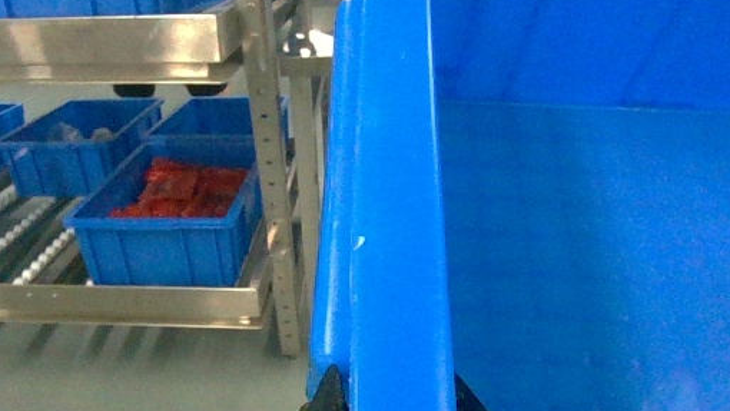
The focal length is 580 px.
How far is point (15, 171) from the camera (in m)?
1.560
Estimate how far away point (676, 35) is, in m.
0.272
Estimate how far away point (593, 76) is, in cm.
30.1
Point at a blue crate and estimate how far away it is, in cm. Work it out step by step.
Position in the image: (47, 169)
Edge pixels: (14, 181), (160, 105)
Apparent size = sqrt((160 - 14)**2 + (181 - 105)**2) = 165 px
Physical size ~ 47.2 cm
Depth = focal length * physical size / apparent size = 580 * 47.2 / 165 = 165.9 cm
